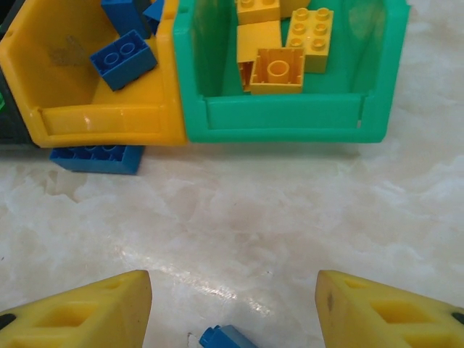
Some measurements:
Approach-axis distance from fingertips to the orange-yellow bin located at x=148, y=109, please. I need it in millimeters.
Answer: 118 mm
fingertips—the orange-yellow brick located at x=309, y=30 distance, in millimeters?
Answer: 202 mm
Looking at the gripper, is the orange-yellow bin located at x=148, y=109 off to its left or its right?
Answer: Left
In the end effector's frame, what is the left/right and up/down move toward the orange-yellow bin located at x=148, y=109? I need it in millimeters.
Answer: 54 mm to the left / 32 mm up
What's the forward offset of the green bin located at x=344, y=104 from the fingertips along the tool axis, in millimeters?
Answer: 95 mm
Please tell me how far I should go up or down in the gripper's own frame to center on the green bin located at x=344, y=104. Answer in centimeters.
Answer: 3.9 cm up
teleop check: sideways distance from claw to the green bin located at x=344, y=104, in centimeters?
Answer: 6.4 cm to the right
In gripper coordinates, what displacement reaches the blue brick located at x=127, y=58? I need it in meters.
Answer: 0.090 m to the left / 0.058 m up / 0.197 m forward
